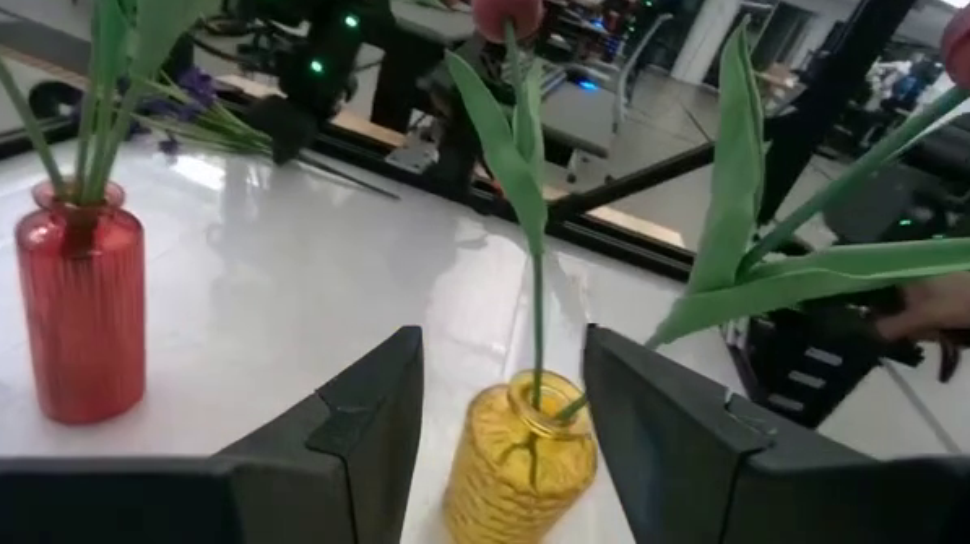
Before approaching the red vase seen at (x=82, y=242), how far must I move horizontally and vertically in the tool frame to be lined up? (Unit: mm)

190 mm to the left, 23 mm down.

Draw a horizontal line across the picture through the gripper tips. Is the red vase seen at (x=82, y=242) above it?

Yes.

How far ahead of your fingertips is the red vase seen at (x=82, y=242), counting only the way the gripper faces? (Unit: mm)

138 mm.

